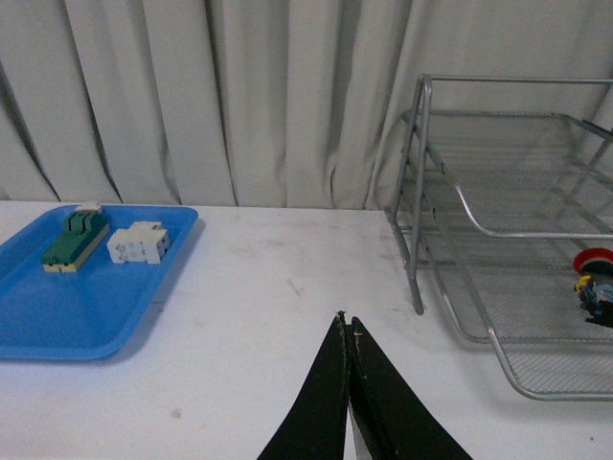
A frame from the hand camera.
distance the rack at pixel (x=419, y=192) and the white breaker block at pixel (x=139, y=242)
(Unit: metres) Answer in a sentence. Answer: Going straight from the rack at pixel (x=419, y=192) to the white breaker block at pixel (x=139, y=242) covers 0.401 m.
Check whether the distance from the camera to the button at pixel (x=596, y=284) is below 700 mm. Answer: Yep.
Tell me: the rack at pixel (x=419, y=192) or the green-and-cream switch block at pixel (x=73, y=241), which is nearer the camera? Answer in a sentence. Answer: Looking at the rack at pixel (x=419, y=192) and the green-and-cream switch block at pixel (x=73, y=241), the camera sits closer to the rack.
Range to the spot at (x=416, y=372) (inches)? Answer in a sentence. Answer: Measured from the camera, the spot at (x=416, y=372) is 16.3 in away.
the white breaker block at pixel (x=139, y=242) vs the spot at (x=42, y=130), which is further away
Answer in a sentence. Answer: Between the white breaker block at pixel (x=139, y=242) and the spot at (x=42, y=130), the object deeper in the scene is the spot at (x=42, y=130).
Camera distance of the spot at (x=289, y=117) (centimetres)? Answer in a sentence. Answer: The z-distance from the camera to the spot at (x=289, y=117) is 60.9 cm.
